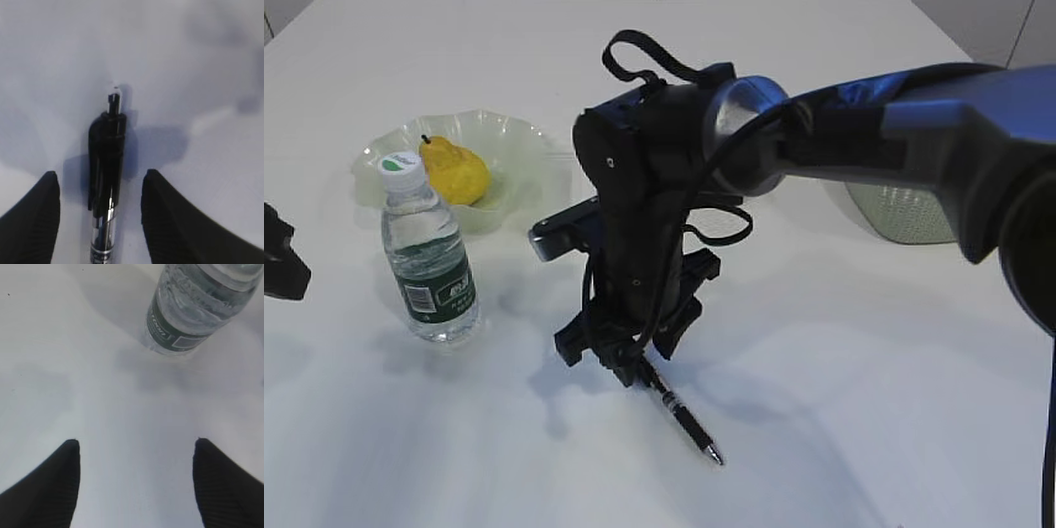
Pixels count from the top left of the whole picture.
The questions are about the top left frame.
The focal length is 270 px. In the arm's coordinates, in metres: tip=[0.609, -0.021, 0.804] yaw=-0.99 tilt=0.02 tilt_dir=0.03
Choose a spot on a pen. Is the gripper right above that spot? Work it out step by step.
Pen: pixel (106, 165)
Going straight down, the gripper lands at: (99, 178)
Offset right in the image: about 0.003 m
Offset up in the image: about 0.006 m
Image right, in the arm's axes = (cos(yaw), sin(yaw)) = (cos(-0.99), sin(-0.99)) = (0.549, -0.836)
Image up, in the arm's axes = (-sin(yaw), cos(yaw)) = (0.836, 0.549)
Move = offset right * image right + offset up * image up = 0.003 * (0.549, -0.836) + 0.006 * (0.836, 0.549) = (0.007, 0.001) m
Goal = tip + move = (0.609, -0.021) + (0.007, 0.001) = (0.616, -0.020) m
Distance to move = sqrt(0.007^2 + 0.001^2) = 0.007 m
Lined up (within 0.02 m)? 0.007 < 0.02, so yes
